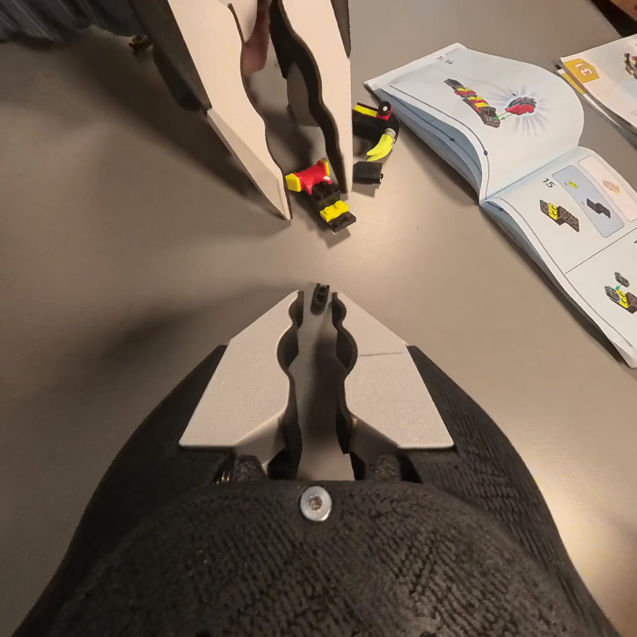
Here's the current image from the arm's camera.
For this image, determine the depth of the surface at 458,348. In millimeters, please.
152 millimeters.
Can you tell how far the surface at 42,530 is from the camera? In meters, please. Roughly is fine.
0.12 meters.
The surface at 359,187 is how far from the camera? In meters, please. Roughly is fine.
0.18 meters.
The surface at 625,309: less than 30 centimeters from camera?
Yes.
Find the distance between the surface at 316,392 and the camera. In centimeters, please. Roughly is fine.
14 centimeters.
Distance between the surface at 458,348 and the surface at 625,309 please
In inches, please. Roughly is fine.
4 inches.
